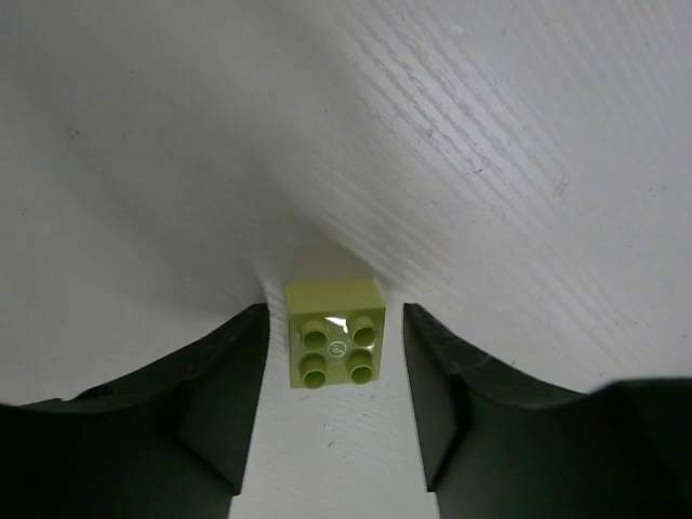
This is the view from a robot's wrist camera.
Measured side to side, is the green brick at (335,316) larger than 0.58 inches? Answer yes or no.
Yes
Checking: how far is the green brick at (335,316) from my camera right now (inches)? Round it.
5 inches
